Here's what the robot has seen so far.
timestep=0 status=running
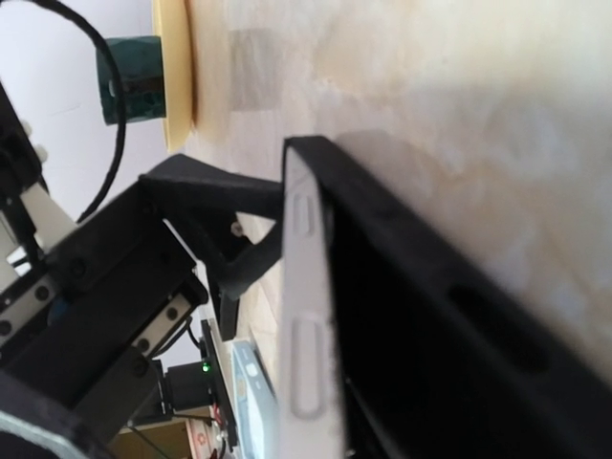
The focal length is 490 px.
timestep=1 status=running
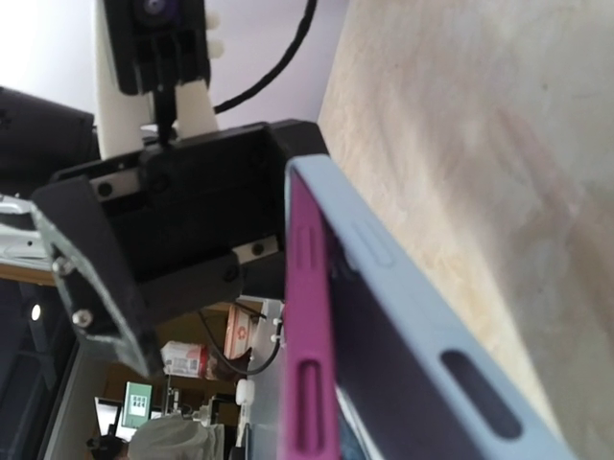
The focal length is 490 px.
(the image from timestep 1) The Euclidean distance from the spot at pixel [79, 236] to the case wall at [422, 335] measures 106 mm.
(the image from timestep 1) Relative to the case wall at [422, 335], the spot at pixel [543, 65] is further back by 82 mm.
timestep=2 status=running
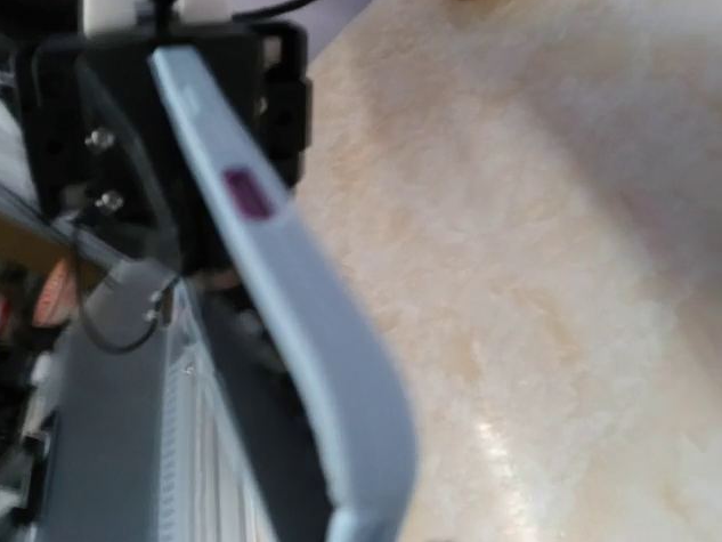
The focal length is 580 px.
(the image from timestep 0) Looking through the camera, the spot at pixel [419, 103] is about 94 mm away.
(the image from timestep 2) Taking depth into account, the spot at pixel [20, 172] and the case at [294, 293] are 467 mm apart.
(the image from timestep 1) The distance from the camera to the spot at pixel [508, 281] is 163 mm.
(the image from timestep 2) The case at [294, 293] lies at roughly 73 mm from the camera.
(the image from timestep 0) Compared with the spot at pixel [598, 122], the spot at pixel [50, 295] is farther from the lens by 121 mm.
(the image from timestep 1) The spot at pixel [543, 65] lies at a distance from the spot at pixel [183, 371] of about 993 mm.
